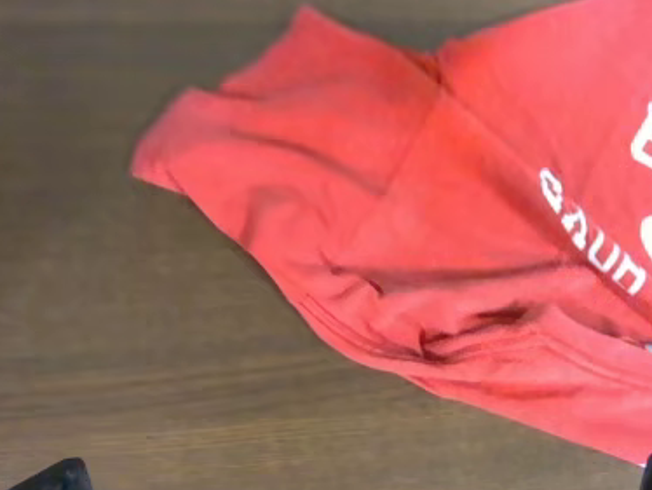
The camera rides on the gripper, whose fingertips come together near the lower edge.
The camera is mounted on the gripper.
Which way should the end effector shift to line up with the red garment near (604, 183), left or right? Return JSON.
Answer:
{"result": "right"}
Tell me how much farther the gripper must advance to line up with the red garment. Use millimetres. A rough figure will do. Return JSON.
Answer:
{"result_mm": 310}
